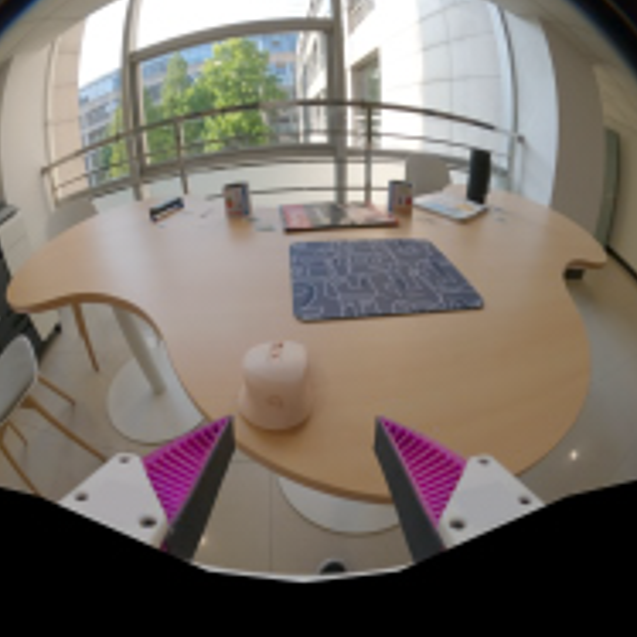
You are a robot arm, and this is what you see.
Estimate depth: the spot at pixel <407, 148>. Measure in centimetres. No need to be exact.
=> approximately 189 centimetres
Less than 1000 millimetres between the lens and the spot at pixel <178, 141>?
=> no
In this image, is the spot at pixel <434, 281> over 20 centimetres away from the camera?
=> yes
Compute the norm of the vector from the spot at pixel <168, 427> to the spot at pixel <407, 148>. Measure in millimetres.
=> approximately 2297 millimetres
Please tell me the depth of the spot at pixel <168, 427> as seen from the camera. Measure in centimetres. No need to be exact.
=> approximately 105 centimetres
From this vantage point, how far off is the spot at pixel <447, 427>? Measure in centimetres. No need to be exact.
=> approximately 26 centimetres
